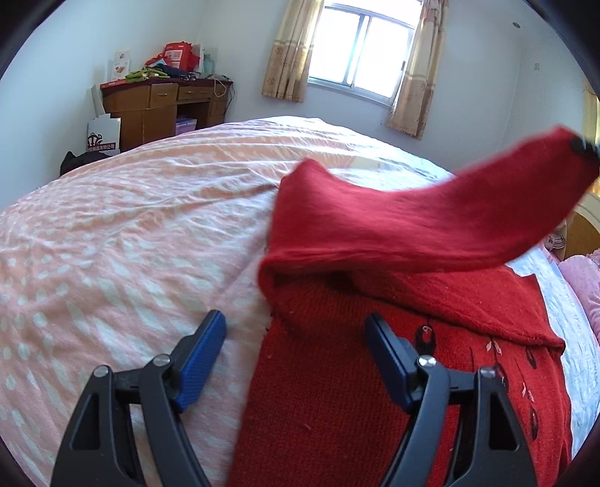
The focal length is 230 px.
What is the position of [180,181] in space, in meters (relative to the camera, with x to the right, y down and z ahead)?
(-0.113, -0.076, 0.203)

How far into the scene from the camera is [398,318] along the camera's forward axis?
5.16 inches

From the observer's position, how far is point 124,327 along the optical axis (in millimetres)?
87

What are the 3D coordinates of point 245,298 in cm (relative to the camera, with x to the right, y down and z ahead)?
(-2.7, 2.4, 12.6)

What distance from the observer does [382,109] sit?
1.679 metres

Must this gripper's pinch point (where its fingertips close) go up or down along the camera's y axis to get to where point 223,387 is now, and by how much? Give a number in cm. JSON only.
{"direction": "down", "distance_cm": 2.2}

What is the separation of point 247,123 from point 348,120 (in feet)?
5.183

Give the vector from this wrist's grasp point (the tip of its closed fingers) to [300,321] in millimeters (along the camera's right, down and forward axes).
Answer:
(4, -1, -16)

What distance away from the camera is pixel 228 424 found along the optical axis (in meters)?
0.072

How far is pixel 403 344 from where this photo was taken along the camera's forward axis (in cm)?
8.1

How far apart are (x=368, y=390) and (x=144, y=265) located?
141 mm

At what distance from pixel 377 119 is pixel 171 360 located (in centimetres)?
226.5

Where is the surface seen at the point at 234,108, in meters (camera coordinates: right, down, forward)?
(-0.589, -1.501, 1.926)

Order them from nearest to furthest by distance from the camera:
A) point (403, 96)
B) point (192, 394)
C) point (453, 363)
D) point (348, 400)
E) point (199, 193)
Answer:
1. point (192, 394)
2. point (348, 400)
3. point (453, 363)
4. point (199, 193)
5. point (403, 96)

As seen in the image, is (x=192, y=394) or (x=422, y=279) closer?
(x=192, y=394)

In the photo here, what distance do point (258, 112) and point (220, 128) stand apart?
6.060 feet

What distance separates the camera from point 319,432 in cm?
7.4

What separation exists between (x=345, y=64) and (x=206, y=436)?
95.45 inches

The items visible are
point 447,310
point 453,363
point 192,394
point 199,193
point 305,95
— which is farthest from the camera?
point 305,95

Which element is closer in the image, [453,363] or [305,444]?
[305,444]

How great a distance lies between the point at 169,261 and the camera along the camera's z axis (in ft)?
0.420

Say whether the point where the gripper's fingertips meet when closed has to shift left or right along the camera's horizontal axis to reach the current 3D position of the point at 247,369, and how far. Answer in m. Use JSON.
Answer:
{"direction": "left", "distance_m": 0.020}

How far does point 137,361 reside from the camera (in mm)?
78

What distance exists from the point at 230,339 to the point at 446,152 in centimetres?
238.1

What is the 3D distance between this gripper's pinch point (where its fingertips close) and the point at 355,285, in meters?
0.043

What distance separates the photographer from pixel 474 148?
1.534 m

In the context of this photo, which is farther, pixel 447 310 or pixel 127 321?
pixel 447 310
